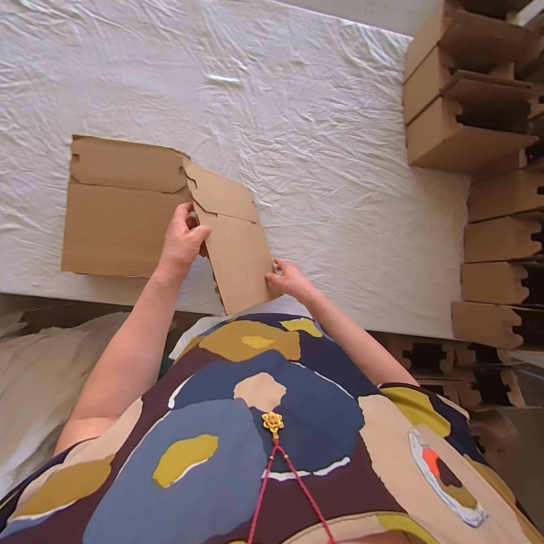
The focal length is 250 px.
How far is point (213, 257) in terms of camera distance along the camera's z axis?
446mm

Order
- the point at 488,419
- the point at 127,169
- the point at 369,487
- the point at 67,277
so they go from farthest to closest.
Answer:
the point at 488,419
the point at 67,277
the point at 127,169
the point at 369,487

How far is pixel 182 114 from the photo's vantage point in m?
0.641

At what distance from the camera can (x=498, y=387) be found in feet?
2.694

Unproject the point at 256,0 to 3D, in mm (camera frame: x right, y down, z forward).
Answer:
(-40, -710, 661)

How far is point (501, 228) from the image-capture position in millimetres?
642

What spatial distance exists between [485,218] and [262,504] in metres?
0.841

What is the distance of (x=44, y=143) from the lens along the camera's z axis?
0.598 metres

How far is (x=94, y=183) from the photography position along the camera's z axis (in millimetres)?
529

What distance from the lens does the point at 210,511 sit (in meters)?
0.147

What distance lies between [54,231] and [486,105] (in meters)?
1.105

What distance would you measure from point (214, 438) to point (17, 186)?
75.5 cm

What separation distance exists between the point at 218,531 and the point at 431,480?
0.505 feet

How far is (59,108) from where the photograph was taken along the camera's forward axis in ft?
1.982

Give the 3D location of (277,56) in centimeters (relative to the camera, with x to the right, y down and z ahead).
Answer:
(1.4, -57.7, 67.5)

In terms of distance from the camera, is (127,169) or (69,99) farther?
(69,99)

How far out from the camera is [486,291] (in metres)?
0.671

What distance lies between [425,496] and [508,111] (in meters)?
0.833

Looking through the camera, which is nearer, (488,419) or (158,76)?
(158,76)

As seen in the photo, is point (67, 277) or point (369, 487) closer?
point (369, 487)

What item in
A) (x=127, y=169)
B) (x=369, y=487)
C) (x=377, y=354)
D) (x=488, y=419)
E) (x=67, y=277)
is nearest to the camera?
(x=369, y=487)

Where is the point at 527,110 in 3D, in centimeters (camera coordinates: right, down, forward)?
(58.5, -37.0, 57.9)

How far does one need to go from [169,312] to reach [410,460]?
1.115 ft
